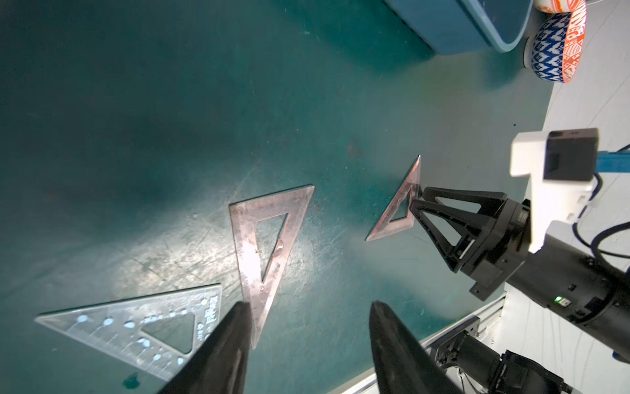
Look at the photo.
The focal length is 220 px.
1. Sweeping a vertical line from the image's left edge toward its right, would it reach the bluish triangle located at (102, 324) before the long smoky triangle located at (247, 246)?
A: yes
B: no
A
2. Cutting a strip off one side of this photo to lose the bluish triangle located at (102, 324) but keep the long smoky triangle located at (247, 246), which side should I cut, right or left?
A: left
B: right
A
